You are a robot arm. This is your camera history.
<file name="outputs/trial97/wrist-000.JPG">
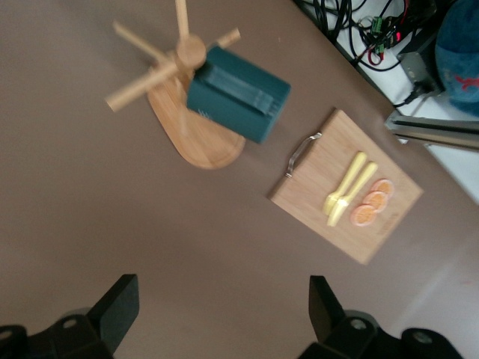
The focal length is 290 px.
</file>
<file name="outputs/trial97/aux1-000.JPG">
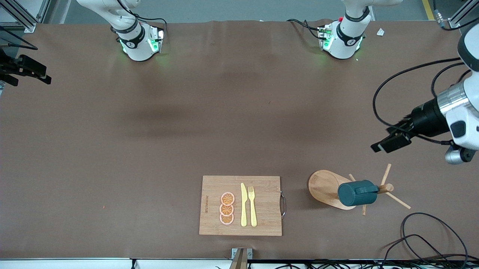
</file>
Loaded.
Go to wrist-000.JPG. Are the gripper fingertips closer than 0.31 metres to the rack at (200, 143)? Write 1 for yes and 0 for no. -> 0
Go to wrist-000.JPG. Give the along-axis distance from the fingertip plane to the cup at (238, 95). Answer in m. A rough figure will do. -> 0.14 metres.
